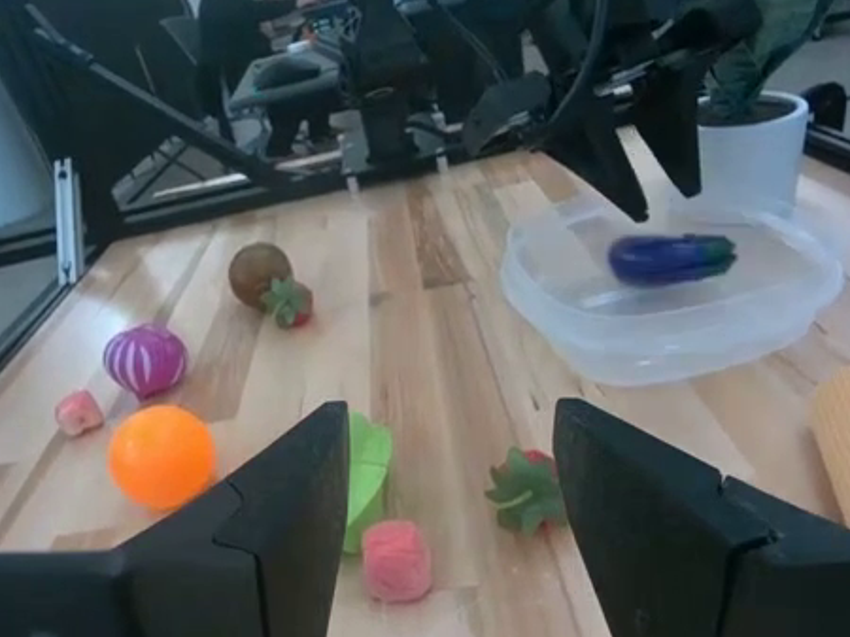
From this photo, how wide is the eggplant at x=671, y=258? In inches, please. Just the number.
1.2
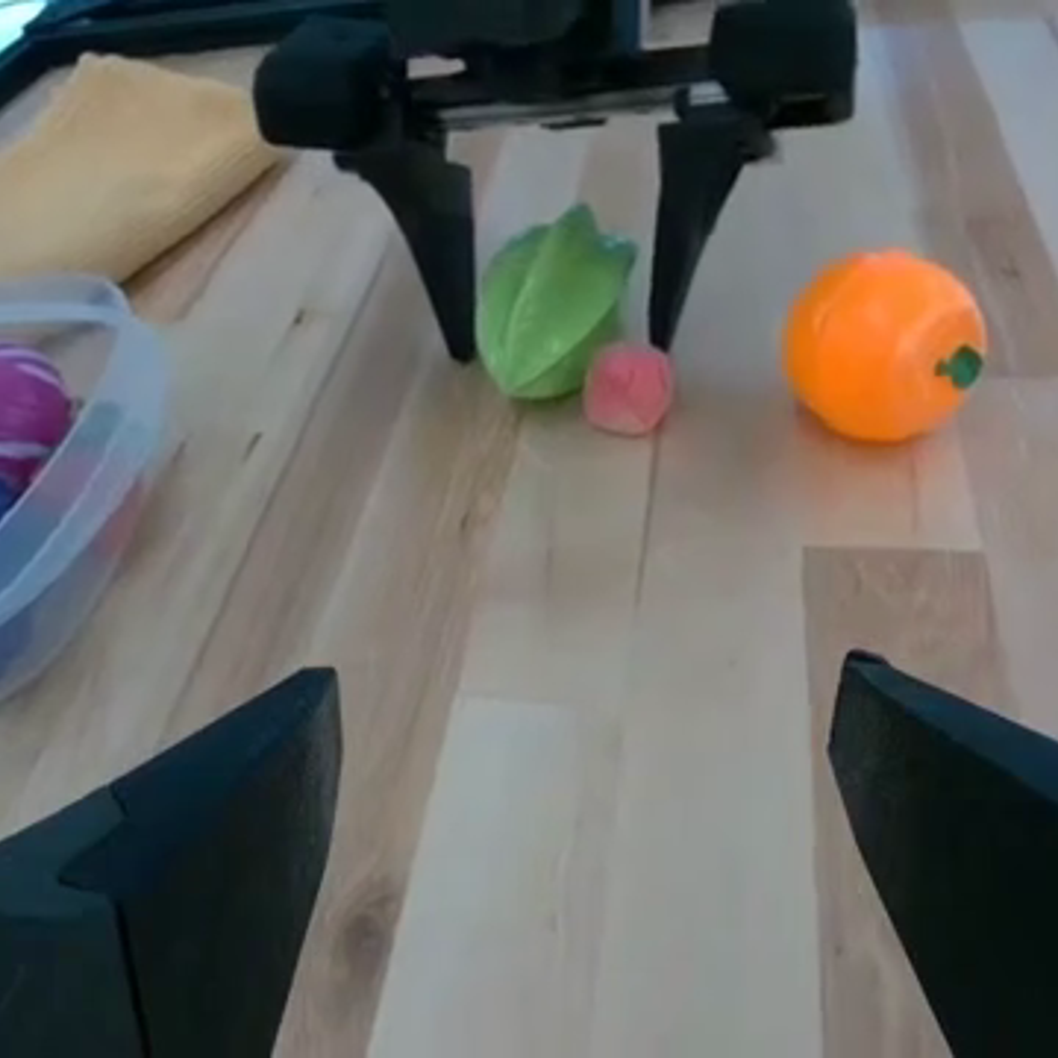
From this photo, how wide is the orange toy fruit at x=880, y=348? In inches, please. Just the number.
2.2
